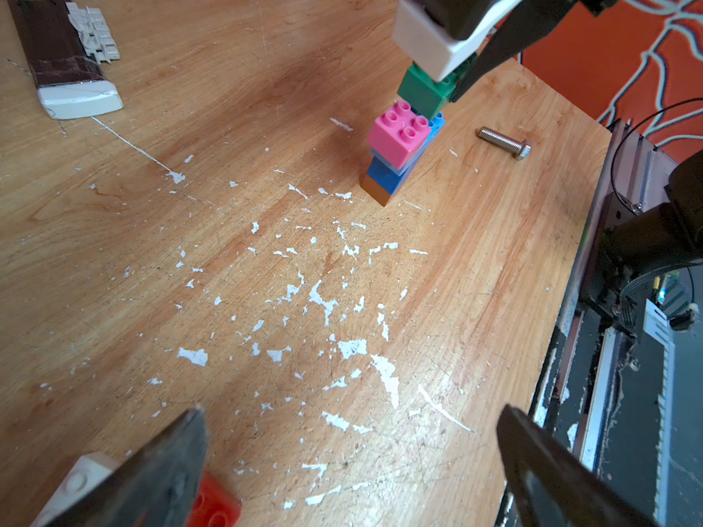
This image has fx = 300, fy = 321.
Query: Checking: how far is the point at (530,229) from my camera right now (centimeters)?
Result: 34.2 centimeters
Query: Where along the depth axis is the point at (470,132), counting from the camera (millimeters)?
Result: 386 millimeters
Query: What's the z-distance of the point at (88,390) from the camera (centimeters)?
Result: 17.7 centimeters
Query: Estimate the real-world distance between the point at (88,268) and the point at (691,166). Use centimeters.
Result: 53.3 centimeters
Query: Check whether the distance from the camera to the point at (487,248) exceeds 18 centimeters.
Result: Yep
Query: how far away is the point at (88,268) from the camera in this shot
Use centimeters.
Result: 20.2 centimeters
